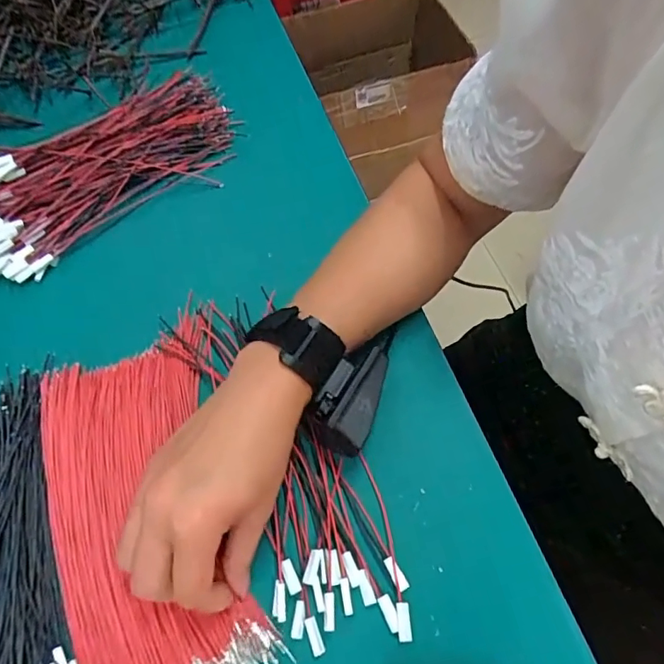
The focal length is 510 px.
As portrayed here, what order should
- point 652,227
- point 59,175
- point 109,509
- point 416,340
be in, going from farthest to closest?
point 59,175
point 416,340
point 109,509
point 652,227

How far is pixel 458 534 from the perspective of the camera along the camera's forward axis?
334 millimetres

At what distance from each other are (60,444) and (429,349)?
0.902ft

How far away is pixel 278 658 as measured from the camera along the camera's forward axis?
295 millimetres

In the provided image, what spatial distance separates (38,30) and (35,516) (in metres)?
0.477

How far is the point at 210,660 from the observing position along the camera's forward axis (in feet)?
0.944

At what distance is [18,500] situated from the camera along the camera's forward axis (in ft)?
1.107

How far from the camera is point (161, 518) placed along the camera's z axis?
0.854 feet

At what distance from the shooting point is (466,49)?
1658 mm

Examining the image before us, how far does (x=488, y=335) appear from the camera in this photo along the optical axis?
0.557 meters

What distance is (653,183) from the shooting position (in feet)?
0.741

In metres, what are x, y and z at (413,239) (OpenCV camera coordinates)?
(0.056, -0.064, 0.349)

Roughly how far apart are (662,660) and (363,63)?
143.8 cm

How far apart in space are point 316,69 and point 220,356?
1198mm

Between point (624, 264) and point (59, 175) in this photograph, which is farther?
point (59, 175)

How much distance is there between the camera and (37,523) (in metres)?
0.335

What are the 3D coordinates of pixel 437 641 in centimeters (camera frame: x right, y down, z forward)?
(6.0, 17.6, 29.3)

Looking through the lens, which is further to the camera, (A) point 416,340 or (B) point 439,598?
(A) point 416,340

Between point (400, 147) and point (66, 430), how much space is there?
43.10 inches

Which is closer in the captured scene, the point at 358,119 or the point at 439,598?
the point at 439,598

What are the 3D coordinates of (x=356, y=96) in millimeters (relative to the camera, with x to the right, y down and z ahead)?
(54, -513, 1091)

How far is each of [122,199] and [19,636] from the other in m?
0.333

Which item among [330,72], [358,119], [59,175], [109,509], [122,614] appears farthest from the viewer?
[330,72]
